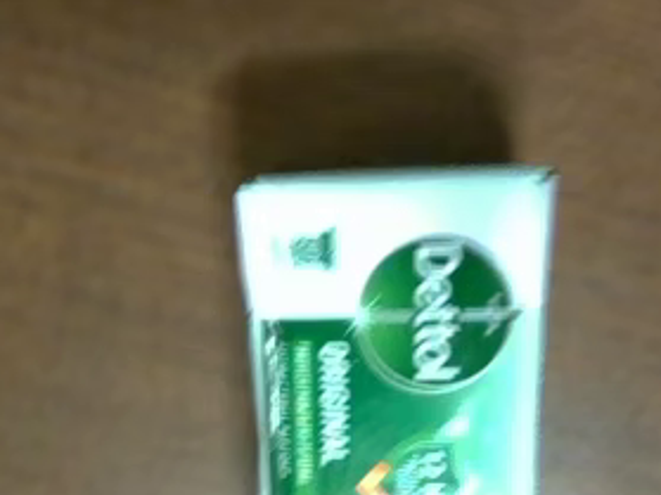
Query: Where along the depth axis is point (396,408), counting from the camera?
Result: Around 0.15 metres.
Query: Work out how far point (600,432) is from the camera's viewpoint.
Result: I'd estimate 0.18 metres.
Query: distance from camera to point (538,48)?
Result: Maybe 0.17 metres.
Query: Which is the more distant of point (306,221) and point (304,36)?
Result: That's point (304,36).
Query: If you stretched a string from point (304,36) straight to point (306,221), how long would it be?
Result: Roughly 0.04 metres in a straight line.
